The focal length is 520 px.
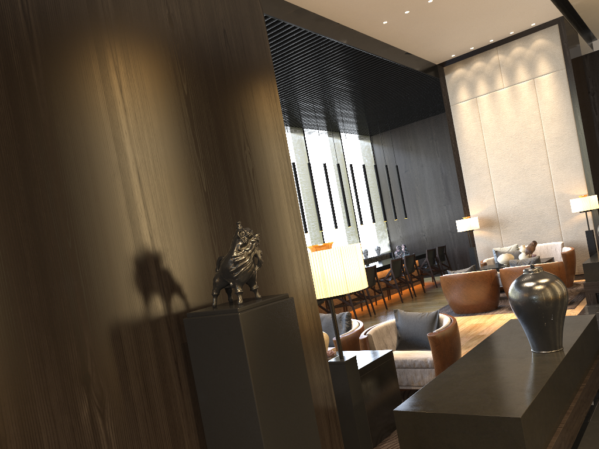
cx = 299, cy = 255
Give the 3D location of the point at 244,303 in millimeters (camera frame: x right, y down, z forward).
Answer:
(-162, 141, 1517)

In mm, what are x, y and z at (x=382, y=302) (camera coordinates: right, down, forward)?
(1635, 930, 10155)

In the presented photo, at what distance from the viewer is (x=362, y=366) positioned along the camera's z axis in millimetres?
3335

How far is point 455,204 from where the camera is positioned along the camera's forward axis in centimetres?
1264

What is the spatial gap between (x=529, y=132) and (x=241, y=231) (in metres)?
8.45

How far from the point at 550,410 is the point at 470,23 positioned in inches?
273

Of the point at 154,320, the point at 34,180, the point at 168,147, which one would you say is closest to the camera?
the point at 34,180

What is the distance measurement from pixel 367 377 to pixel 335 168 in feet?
31.0

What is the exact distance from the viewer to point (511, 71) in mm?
8707

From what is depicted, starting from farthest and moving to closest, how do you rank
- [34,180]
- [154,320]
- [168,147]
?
[168,147] > [154,320] > [34,180]

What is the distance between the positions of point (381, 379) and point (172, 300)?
2227mm

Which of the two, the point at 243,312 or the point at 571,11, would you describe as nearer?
the point at 243,312

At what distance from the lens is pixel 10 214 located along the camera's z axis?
125 cm

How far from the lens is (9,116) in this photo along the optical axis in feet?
4.19

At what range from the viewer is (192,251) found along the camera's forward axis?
1.67 metres

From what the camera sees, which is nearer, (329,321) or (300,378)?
(300,378)

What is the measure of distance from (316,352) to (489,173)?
26.2 feet

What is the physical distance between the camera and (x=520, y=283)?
9.50ft

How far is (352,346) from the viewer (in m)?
4.35

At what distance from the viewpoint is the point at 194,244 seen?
168cm

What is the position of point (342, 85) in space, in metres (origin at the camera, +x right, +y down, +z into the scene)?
(0.73, -2.90, 8.83)

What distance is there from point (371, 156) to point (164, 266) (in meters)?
12.7

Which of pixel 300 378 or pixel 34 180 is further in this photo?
pixel 300 378
